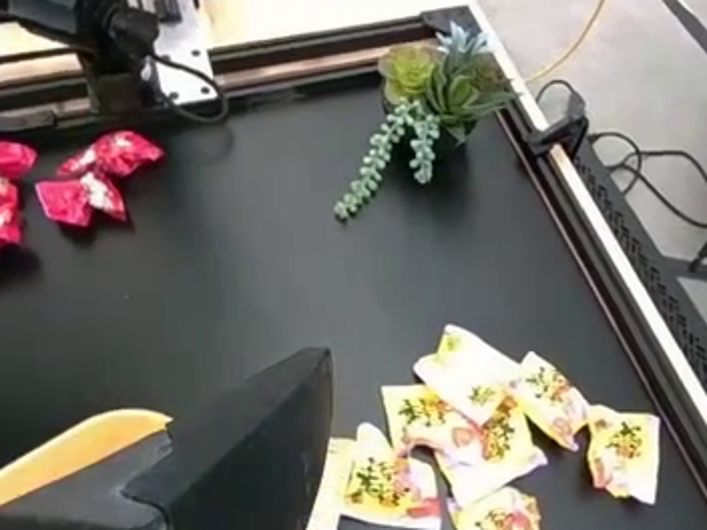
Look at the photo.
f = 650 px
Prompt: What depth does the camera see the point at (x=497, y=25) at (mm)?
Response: ~2013 mm.

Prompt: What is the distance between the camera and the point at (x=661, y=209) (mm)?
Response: ~1634 mm.

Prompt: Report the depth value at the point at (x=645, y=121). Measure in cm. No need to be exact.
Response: ~180 cm.

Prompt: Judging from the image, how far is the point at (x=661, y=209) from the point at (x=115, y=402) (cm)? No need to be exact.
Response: ~151 cm.

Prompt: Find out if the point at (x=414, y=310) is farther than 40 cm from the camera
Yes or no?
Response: Yes.

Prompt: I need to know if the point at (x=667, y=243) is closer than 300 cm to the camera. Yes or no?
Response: Yes.

